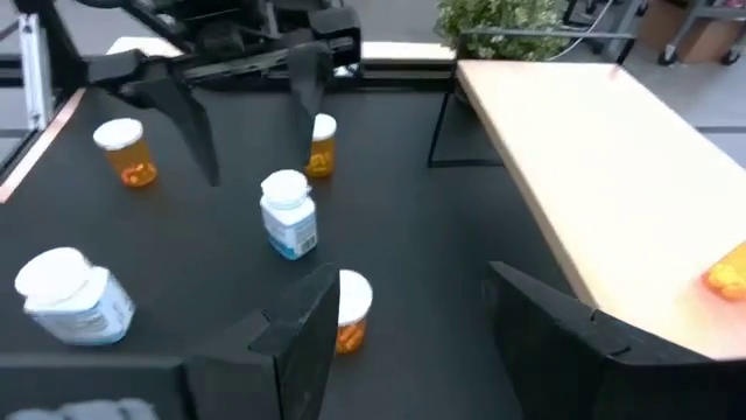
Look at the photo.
If the image were flipped so that up becomes down, which side of the round white cap near <356, 292> would the white-capped medicine bottle near <78, 303> be on, left or right?
left
On a mirror-reversed display of this view, which side of the white-capped medicine bottle near <78, 303> would the white bottle near <288, 208> show up on, right or left?
left
Taking the top-left corner as the origin, which would have the maximum y pixel coordinate, the white bottle near <288, 208> or the white-capped medicine bottle near <78, 303>?
the white-capped medicine bottle
